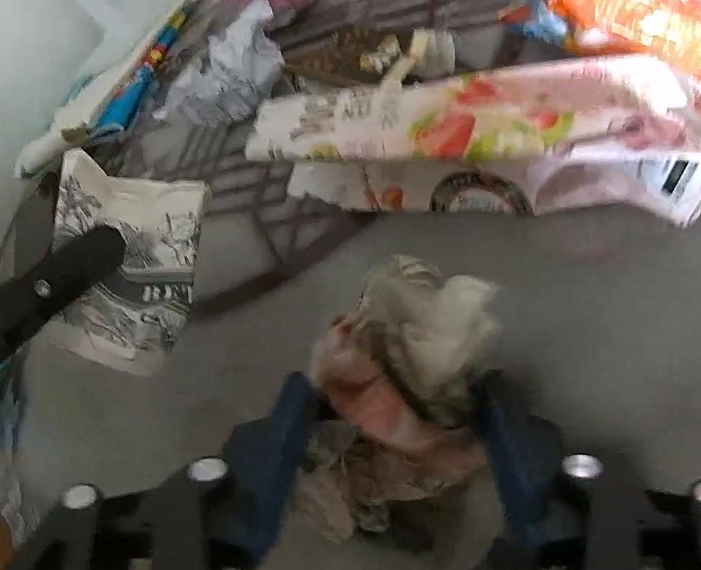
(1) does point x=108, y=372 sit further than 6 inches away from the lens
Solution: Yes
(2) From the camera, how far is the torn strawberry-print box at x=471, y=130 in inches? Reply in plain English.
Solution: The range from the camera to the torn strawberry-print box at x=471, y=130 is 4.9 inches.
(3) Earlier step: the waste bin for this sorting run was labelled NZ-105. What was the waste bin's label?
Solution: NZ-105
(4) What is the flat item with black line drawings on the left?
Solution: It looks like a small cream-coloured paper packet with black printed artwork.
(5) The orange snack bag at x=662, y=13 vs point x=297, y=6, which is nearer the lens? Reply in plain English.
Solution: Depth-wise, of the orange snack bag at x=662, y=13 and point x=297, y=6, the nearer is the orange snack bag at x=662, y=13.
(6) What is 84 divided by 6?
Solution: 14
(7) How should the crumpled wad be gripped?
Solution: Close the jaws gently around its thickest part and lift slowly so loose bits don't fall off.
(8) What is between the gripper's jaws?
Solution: A crumpled wad of pinkish and off-white material is between the jaws.
